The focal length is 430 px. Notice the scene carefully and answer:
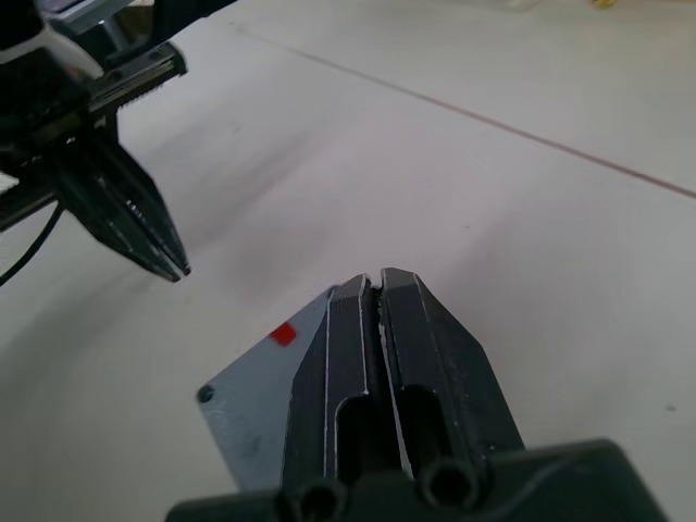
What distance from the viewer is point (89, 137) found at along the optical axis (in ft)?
0.56

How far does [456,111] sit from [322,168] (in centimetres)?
11.0

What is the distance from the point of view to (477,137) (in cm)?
28.8

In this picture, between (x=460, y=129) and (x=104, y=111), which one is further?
(x=460, y=129)

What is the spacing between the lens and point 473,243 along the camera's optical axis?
22.7cm

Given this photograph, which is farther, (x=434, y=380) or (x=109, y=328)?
(x=109, y=328)

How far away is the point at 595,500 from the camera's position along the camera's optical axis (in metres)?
0.05

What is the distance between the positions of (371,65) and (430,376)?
36.8 centimetres

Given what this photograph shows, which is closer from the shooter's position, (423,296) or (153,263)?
(423,296)

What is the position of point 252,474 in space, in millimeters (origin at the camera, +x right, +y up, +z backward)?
(-22, -51, -99)

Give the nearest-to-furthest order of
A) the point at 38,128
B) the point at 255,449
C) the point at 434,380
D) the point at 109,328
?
the point at 434,380
the point at 255,449
the point at 38,128
the point at 109,328

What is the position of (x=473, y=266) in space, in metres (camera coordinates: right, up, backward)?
(0.064, -0.005, -0.217)

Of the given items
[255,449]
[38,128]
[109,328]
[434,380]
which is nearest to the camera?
[434,380]

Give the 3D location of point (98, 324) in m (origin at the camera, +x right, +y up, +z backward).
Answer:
(-0.130, -0.036, -0.221)

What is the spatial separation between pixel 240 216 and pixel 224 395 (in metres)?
0.17

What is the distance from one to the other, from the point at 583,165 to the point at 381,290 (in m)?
0.23

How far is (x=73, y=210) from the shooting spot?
17.2 cm

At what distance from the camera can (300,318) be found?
5.06 inches

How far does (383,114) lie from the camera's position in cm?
32.4

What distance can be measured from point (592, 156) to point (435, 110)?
0.369ft

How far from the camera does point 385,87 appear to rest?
351 millimetres

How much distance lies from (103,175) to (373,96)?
0.752 ft

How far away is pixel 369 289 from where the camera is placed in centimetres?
9.0
